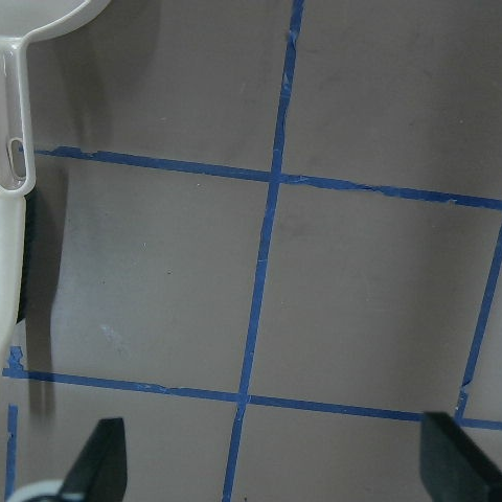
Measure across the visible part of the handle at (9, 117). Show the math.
Physical size ≈ 12.4 cm
Opposite edges: (3, 40), (15, 193)
Size in the image = sqrt((15 - 3)^2 + (193 - 40)^2) = 153 px
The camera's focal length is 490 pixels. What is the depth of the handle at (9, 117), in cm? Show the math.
Distance = focal length * physical size / size in the image = 490 * 12.4 / 153 = 39.7 cm
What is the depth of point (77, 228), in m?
0.487
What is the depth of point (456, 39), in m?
0.447
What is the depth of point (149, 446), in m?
0.539
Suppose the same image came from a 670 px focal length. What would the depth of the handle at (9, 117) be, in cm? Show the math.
Distance = focal length * physical size / size in the image = 670 * 12.4 / 153 = 54.3 cm
